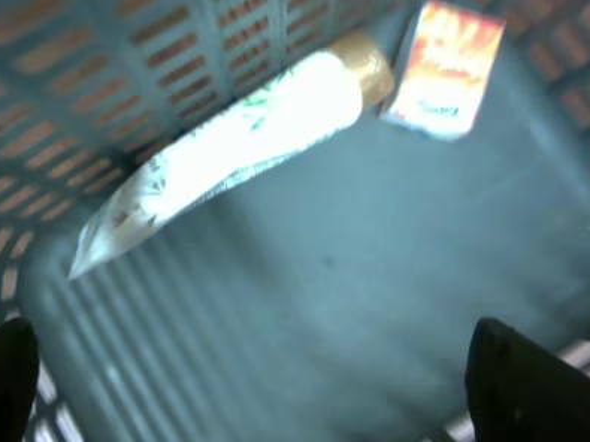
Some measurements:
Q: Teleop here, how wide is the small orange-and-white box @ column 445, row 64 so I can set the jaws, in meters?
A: 0.055 meters
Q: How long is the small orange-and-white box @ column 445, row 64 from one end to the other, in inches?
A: 3.2 inches
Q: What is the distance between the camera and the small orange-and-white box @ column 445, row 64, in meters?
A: 0.296 meters
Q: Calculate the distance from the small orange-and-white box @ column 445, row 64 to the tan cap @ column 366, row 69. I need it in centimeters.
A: 5.2 centimeters
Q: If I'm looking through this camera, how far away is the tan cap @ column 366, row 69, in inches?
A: 11.3 inches
